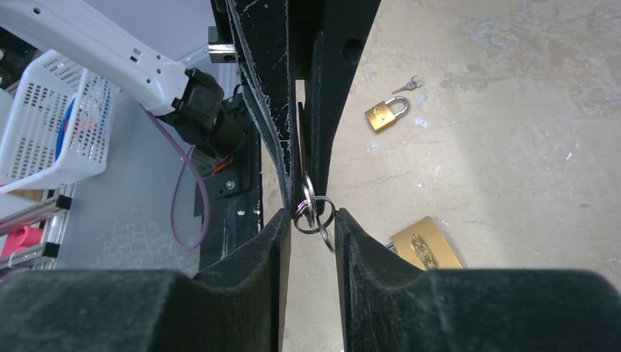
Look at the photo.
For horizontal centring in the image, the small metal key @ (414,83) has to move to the left.
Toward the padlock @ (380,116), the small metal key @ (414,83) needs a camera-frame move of 49 millimeters to the left, 47 millimeters down and 5 millimeters back.
